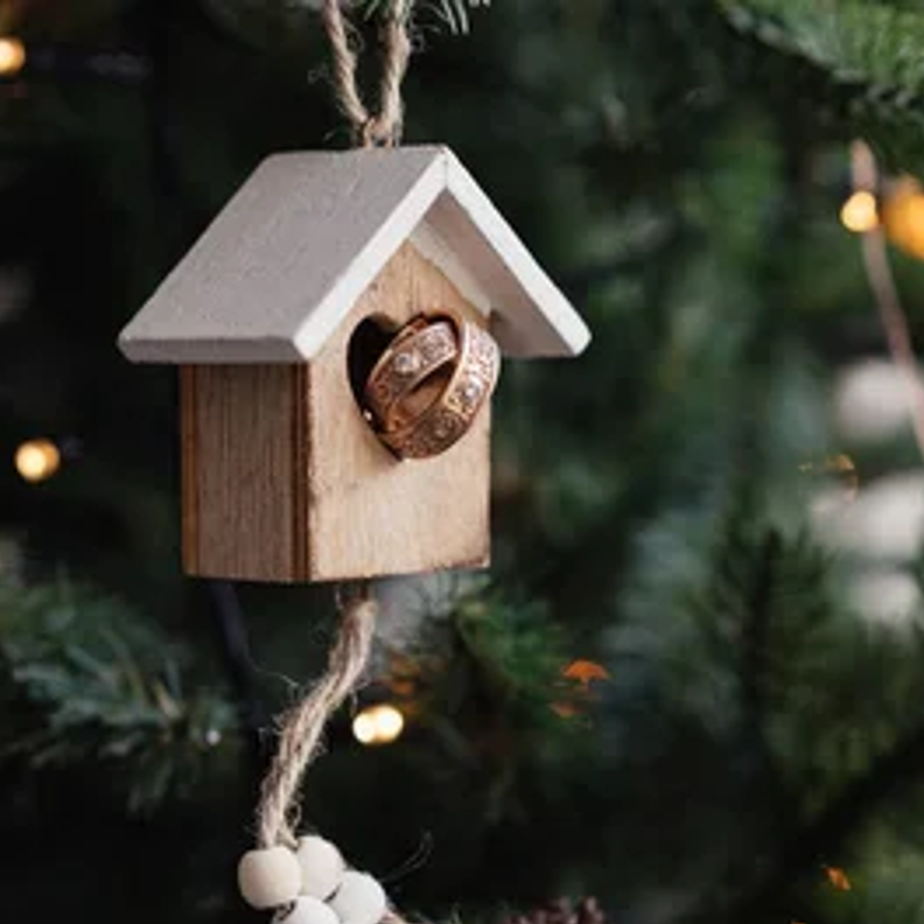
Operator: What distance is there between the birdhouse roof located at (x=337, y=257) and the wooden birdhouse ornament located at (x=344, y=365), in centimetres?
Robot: 1.8 centimetres
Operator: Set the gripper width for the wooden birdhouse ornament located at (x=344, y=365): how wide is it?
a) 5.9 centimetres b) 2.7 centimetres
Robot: a
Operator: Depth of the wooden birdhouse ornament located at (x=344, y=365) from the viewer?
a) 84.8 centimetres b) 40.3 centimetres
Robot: b
